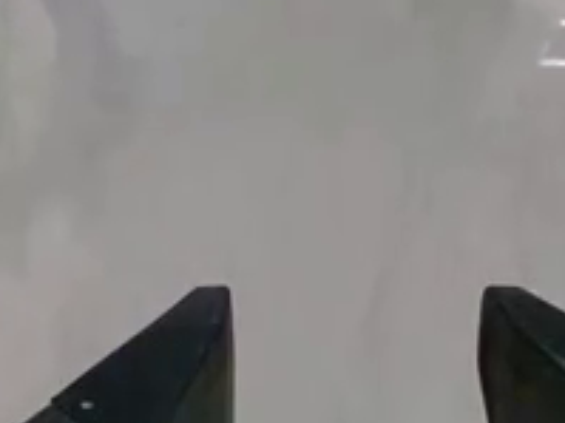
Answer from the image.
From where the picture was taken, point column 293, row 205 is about 311 millimeters away.
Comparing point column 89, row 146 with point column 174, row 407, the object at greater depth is point column 89, row 146.
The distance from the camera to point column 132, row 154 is 316 millimeters.
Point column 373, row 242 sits 305 millimeters from the camera.
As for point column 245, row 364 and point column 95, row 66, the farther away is point column 95, row 66.
